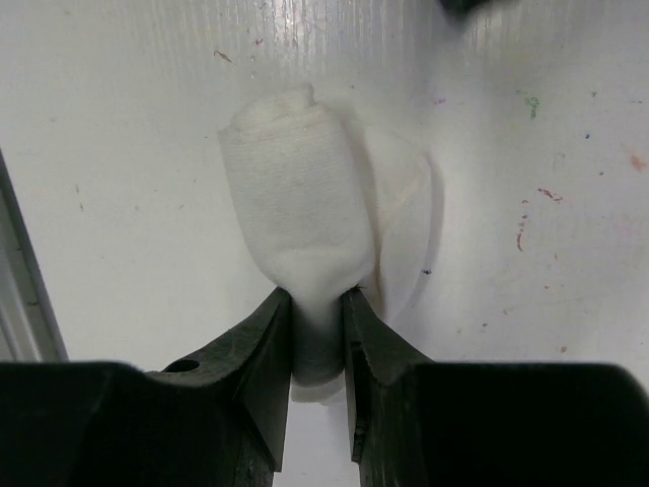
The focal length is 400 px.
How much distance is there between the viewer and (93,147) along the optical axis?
0.537ft

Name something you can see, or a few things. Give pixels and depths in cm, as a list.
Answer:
- rolled sock (294,193): 11.6 cm

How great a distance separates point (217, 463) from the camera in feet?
0.199

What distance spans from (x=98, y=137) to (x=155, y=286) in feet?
0.222

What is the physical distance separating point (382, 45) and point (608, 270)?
0.112 m

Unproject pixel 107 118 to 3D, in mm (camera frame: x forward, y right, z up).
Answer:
(158, -90, 49)

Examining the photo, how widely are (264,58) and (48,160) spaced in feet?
0.351

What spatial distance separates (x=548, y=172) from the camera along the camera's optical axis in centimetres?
13.5

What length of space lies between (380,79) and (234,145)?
57mm

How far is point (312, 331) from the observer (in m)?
0.129

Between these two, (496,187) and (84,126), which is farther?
(84,126)

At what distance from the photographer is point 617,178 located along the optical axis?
132 millimetres

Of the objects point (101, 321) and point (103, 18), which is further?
point (101, 321)

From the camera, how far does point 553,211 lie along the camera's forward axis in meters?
0.139

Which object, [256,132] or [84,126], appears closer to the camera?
[256,132]

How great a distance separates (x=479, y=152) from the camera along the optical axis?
137mm

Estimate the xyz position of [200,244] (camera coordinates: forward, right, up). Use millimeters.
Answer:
(169, -56, -1)

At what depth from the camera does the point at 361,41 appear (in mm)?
132
